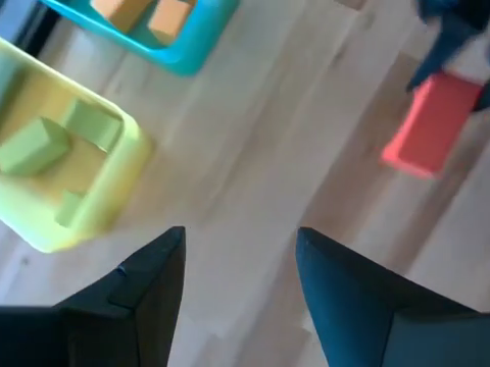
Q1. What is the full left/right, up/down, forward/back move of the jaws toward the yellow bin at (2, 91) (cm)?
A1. left by 23.0 centimeters, up by 3.3 centimeters, forward by 25.1 centimeters

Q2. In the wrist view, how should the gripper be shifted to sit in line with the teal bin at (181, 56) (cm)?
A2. left by 3.9 centimeters, up by 6.3 centimeters

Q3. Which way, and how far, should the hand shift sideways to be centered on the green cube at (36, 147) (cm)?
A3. left by 17.6 centimeters

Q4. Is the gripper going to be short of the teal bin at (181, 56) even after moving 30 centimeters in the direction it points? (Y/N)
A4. N

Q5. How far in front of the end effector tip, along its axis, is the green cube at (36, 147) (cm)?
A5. roughly 19.9 centimeters

